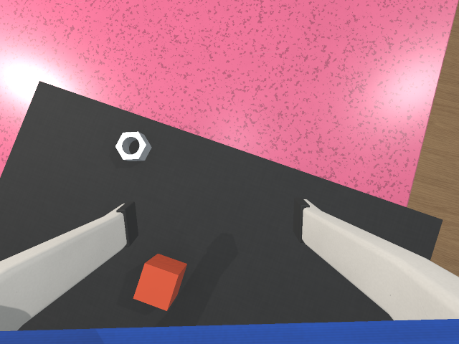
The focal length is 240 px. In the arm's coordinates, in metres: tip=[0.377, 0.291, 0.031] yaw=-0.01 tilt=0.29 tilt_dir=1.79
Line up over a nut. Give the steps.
Nut: at (126, 143)
Spot straight below the gripper: (223, 209)
Gap right in the image ≈ -0.091 m
Gap up in the image ≈ 0.065 m
Image right, in the arm's axes = (cos(yaw), sin(yaw)) = (cos(-0.01), sin(-0.01)) = (1.000, -0.010)
Image up, in the arm's axes = (-sin(yaw), cos(yaw)) = (0.010, 1.000)
Move = gap right × image right + gap up × image up = -0.091 × (1.000, -0.010) + 0.065 × (0.010, 1.000) = (-0.090, 0.066) m
New position = tip + move = (0.377, 0.291) + (-0.090, 0.066) = (0.287, 0.357) m
Length of the move = √((-0.090)² + 0.066²) = 0.112 m
Lined up before the move (within 0.02 m)? 0.112 ≥ 0.02, so no
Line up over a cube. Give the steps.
Cube: at (160, 282)
Spot straight below the gripper: (223, 209)
Gap right in the image ≈ -0.050 m
Gap up in the image ≈ -0.055 m
Image right, in the arm's axes = (cos(yaw), sin(yaw)) = (cos(-0.01), sin(-0.01)) = (1.000, -0.010)
Image up, in the arm's axes = (-sin(yaw), cos(yaw)) = (0.010, 1.000)
Move = gap right × image right + gap up × image up = -0.050 × (1.000, -0.010) + (-0.055) × (0.010, 1.000) = (-0.051, -0.054) m
New position = tip + move = (0.377, 0.291) + (-0.051, -0.054) = (0.326, 0.237) m
Length of the move = √((-0.051)² + (-0.054)²) = 0.074 m
Lined up before the move (within 0.02 m)? 0.074 ≥ 0.02, so no
